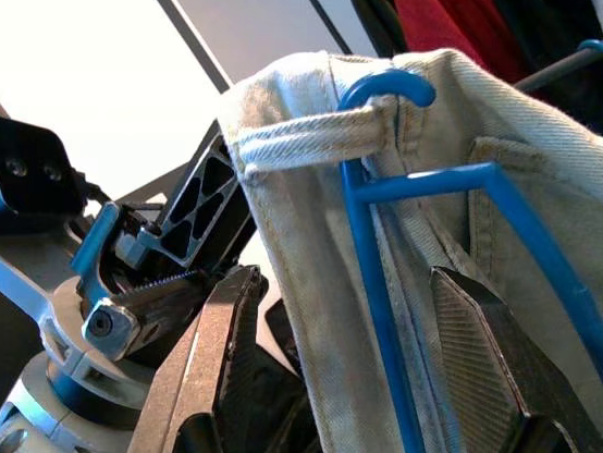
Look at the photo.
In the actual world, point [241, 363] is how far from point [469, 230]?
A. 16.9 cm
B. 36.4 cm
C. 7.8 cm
C
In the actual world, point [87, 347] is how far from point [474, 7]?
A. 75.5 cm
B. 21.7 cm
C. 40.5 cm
A
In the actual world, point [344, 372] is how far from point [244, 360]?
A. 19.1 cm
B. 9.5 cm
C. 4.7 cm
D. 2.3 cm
C
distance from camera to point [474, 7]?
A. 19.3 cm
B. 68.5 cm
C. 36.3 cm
B
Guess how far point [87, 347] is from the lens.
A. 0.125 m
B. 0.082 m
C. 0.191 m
A
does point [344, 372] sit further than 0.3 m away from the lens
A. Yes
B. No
B
